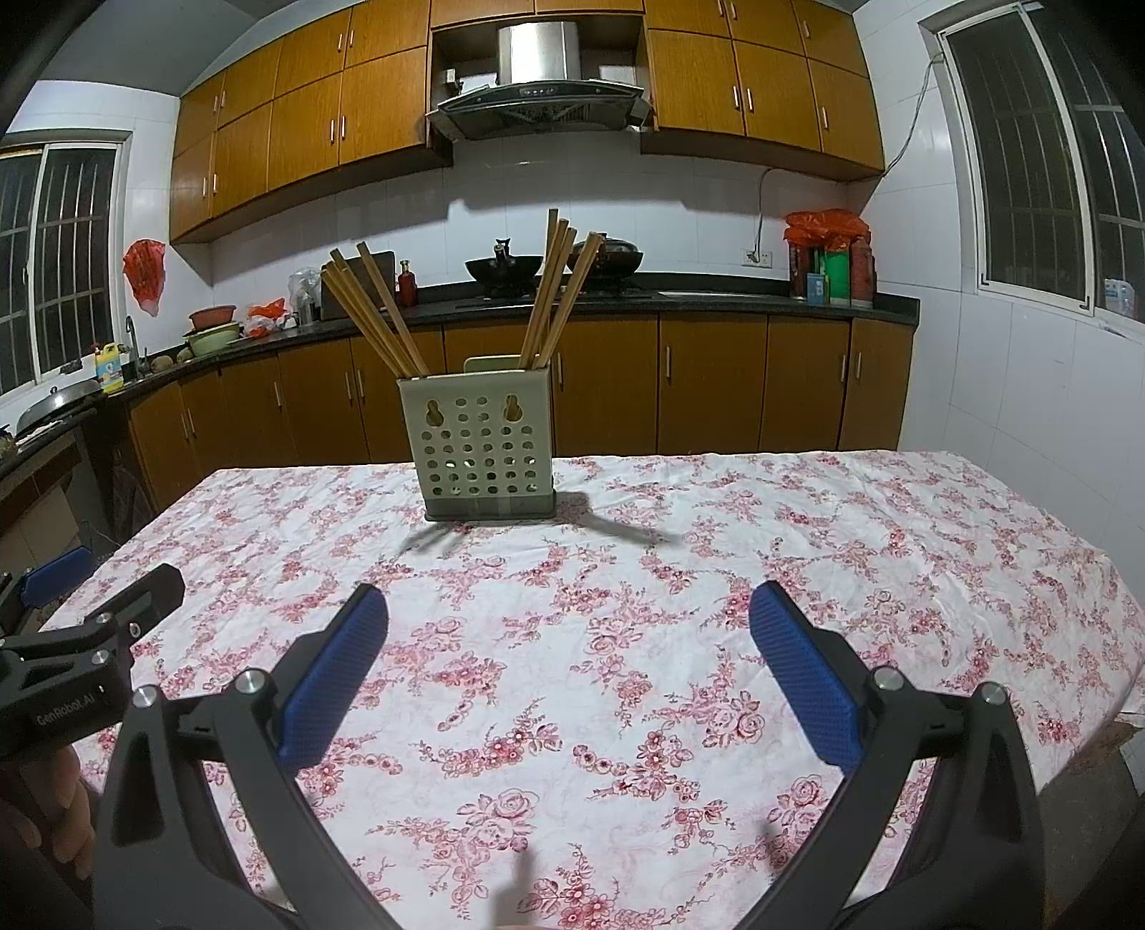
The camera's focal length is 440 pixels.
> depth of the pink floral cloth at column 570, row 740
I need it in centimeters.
20.1 cm.
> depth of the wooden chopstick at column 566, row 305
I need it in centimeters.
32.0 cm.
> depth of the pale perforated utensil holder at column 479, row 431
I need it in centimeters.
38.0 cm.
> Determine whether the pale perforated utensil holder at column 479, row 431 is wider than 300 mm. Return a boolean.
False
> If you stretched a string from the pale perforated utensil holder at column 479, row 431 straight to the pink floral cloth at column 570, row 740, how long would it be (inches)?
10.4 in.
